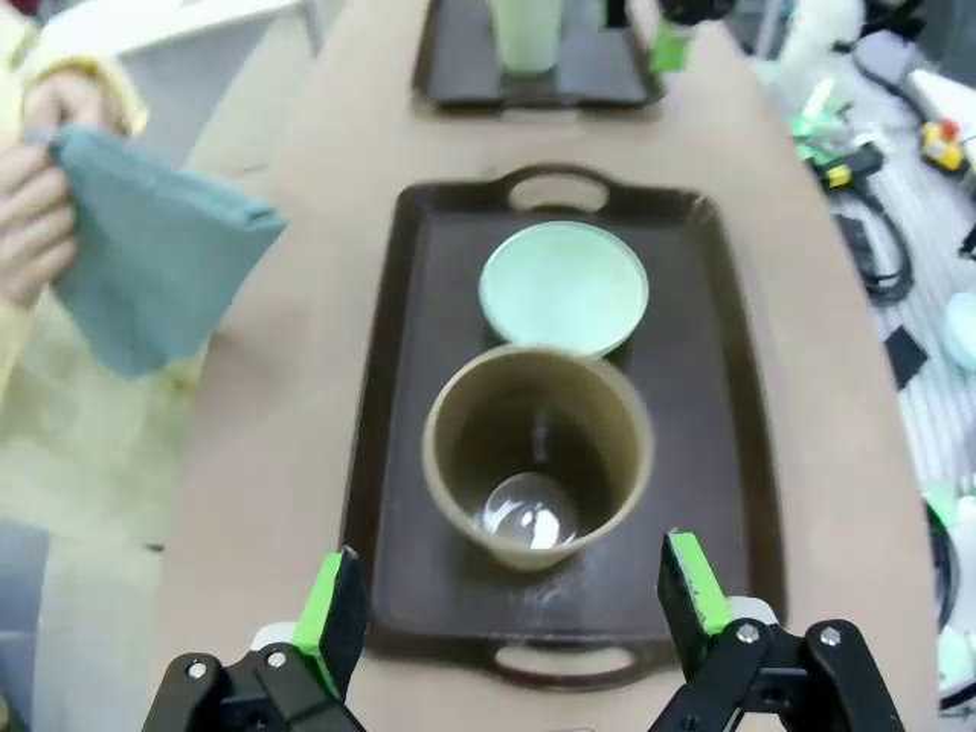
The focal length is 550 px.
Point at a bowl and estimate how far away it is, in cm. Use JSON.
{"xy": [565, 288], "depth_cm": 39.2}
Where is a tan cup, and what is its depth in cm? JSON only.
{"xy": [539, 453], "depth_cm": 34.0}
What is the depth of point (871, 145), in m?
0.682
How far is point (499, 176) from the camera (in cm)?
51.2
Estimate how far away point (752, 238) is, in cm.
46.8
